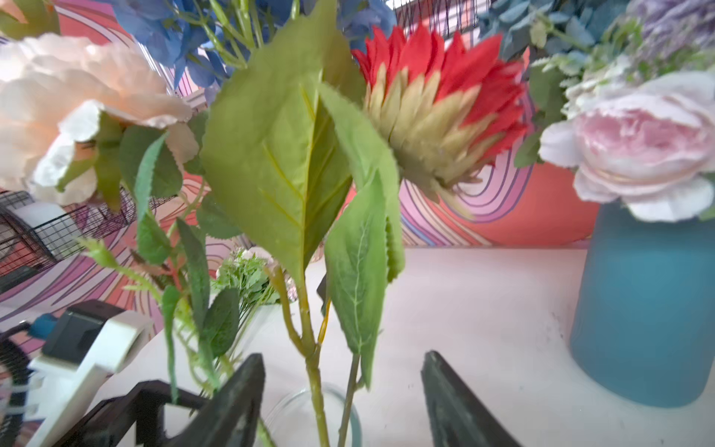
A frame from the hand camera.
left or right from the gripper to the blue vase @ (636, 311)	right
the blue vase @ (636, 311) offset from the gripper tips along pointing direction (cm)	10
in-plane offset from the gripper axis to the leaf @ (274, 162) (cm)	3 left, 6 up
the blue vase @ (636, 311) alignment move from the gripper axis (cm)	26 right, 8 down
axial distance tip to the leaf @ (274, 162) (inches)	2
